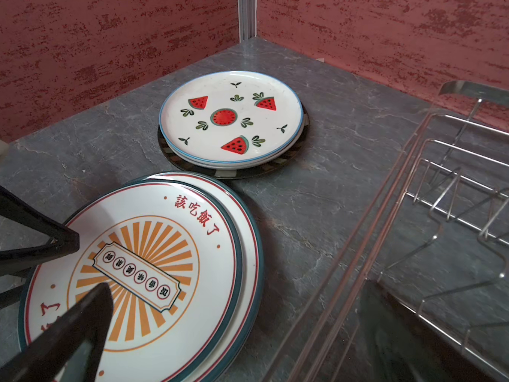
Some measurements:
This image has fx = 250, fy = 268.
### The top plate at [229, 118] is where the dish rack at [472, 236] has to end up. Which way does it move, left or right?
left

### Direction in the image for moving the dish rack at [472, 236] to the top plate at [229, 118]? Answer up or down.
up

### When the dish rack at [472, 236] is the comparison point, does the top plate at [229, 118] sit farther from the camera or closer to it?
farther

